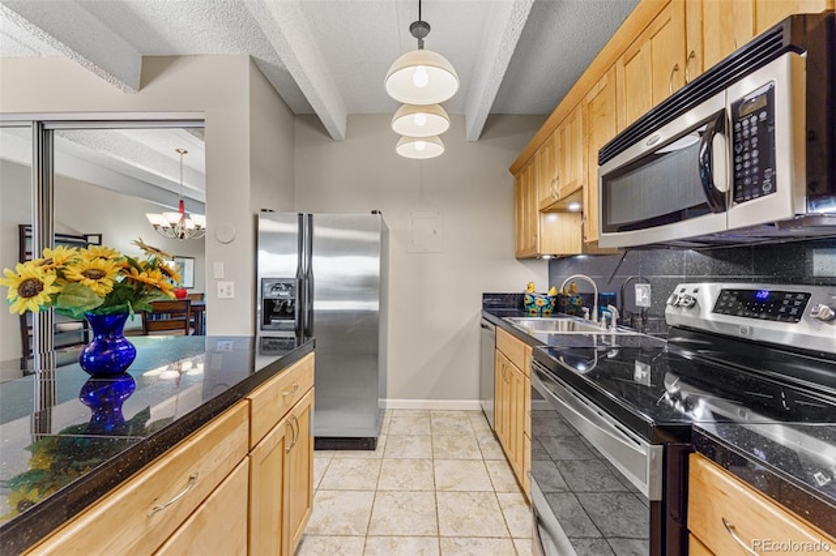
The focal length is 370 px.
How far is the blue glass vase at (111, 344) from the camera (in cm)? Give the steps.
Endpoints: (107, 313), (107, 378)
Physical size ≈ 18.5 cm
Size in the image = 378 − 313 = 65 px
Distance from the camera = focal length × physical size ÷ size in the image = 370 × 18.5 ÷ 65 = 105.3 cm
